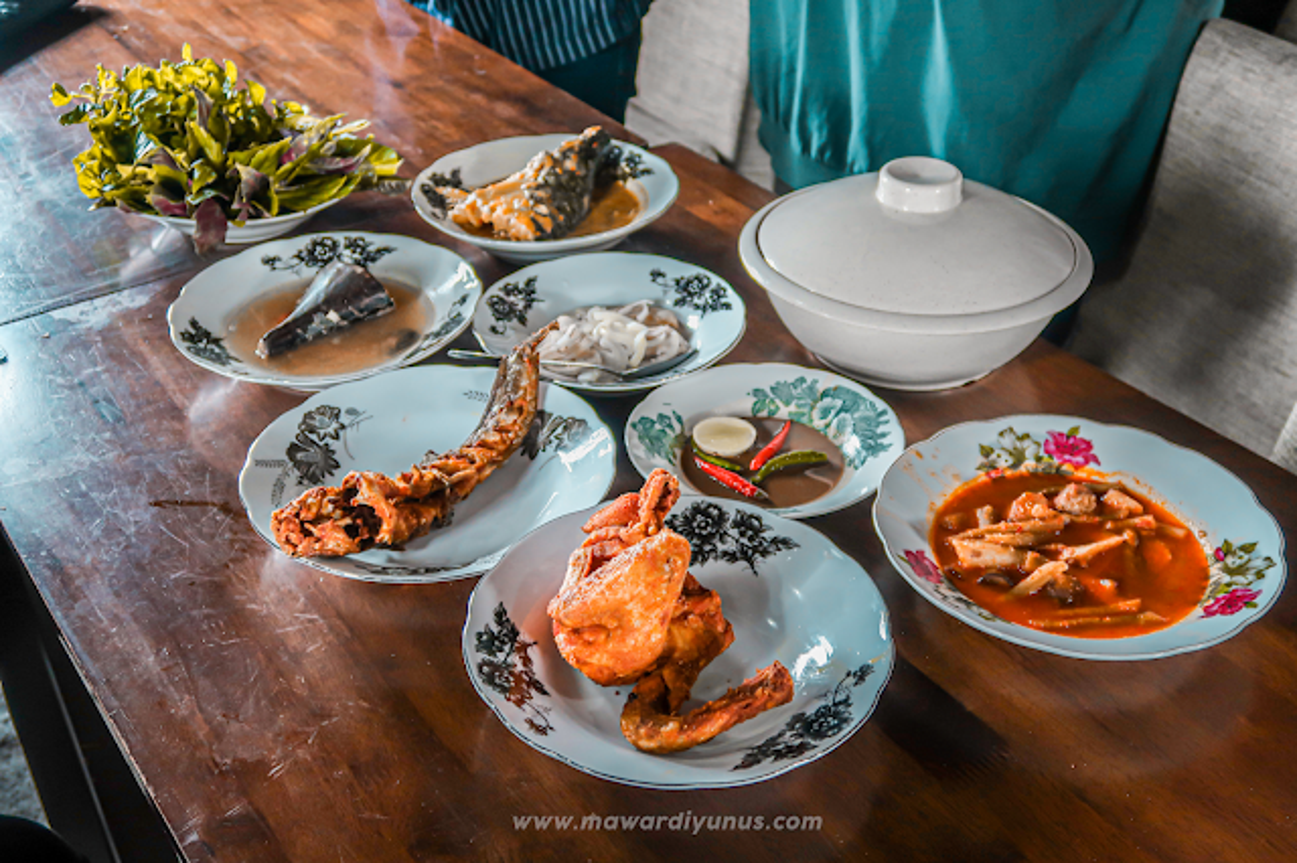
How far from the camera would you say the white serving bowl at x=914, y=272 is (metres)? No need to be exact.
About 0.87 m from the camera.
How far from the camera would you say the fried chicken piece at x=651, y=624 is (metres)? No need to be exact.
About 0.69 m from the camera.
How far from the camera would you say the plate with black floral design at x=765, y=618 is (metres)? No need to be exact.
About 0.75 m from the camera.
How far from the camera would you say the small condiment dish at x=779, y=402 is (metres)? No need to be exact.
About 0.92 m from the camera.
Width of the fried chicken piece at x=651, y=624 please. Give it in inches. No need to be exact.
Probably around 3 in.
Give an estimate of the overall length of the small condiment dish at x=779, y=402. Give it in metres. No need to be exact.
That's around 0.19 m.
